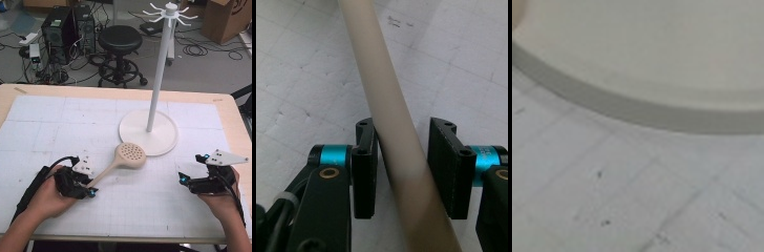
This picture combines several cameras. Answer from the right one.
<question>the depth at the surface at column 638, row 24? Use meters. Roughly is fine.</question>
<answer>Around 0.24 m.</answer>
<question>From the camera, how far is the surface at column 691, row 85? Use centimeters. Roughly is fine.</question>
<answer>Around 21 cm.</answer>
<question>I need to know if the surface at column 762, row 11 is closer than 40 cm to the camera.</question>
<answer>Yes.</answer>
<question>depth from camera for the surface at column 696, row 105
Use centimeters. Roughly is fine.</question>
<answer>Around 21 cm.</answer>
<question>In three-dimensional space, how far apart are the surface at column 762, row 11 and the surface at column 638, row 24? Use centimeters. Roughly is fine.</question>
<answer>Around 5 cm.</answer>
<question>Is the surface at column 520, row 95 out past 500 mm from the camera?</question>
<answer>No.</answer>
